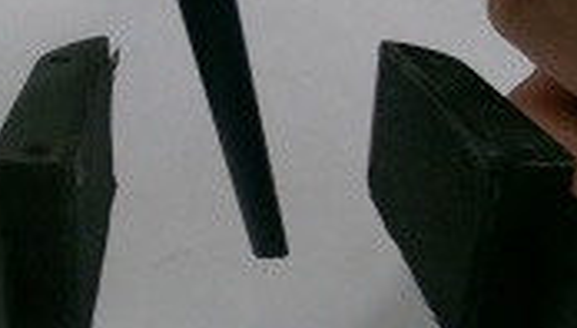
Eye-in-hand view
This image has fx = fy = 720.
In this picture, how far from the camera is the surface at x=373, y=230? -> 254 mm.
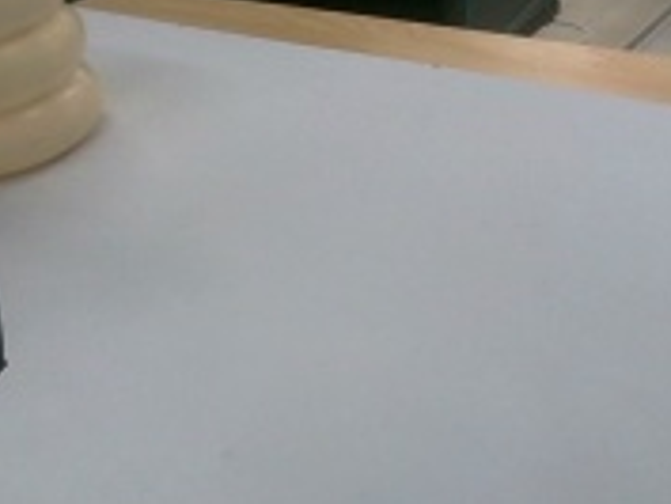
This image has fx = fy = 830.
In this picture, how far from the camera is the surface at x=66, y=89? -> 404 mm.
